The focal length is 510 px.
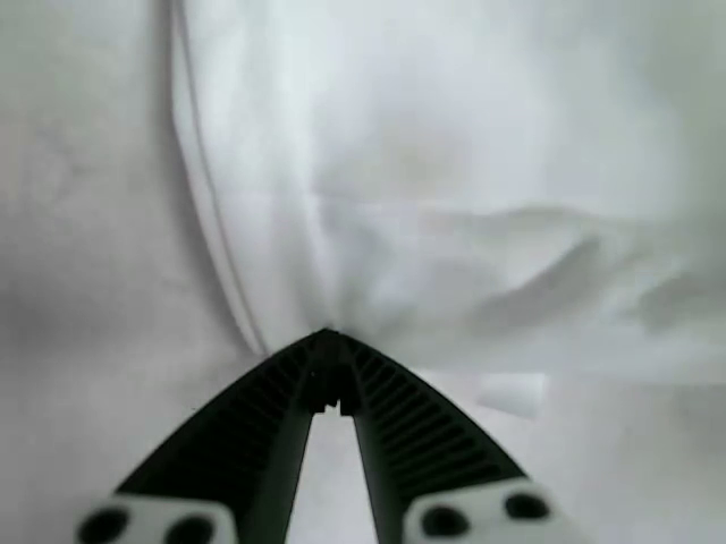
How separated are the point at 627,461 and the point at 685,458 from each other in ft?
0.048

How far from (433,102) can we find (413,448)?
0.072 m

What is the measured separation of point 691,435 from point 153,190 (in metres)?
0.144

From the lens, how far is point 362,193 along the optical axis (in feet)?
0.428

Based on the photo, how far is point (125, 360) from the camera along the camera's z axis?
0.128 m

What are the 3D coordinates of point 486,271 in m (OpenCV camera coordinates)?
(0.033, 0.000, 0.135)

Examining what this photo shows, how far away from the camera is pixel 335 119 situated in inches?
4.91

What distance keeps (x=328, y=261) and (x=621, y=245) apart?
7.5 centimetres

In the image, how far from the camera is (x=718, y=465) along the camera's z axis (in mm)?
132

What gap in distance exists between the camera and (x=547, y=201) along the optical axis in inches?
5.01

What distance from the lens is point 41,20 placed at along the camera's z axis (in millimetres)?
106

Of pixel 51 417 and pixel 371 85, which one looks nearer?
pixel 371 85

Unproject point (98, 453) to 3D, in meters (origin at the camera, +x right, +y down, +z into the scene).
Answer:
(-0.070, 0.048, 0.136)

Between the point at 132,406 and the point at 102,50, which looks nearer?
the point at 102,50

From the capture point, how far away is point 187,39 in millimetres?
108

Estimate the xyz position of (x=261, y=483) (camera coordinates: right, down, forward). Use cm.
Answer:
(-1.8, 3.9, 9.3)

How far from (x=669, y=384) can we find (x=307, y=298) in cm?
9.3

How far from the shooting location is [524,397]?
0.133 metres

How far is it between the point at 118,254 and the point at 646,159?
121mm

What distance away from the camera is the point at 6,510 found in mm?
143
